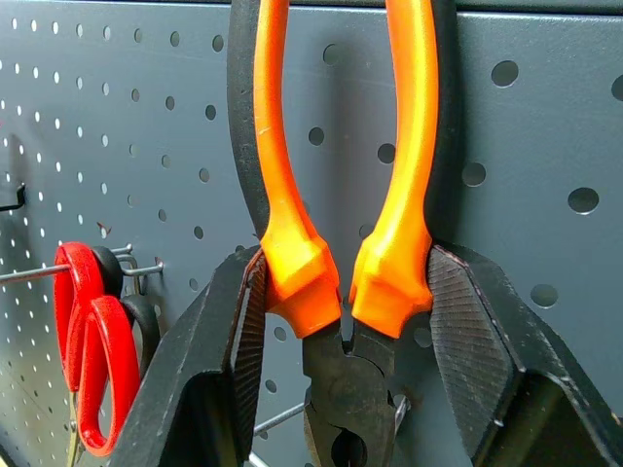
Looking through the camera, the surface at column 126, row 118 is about 18 centimeters away.
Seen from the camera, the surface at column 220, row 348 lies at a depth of 6 centimeters.
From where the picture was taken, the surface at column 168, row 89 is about 16 centimeters away.
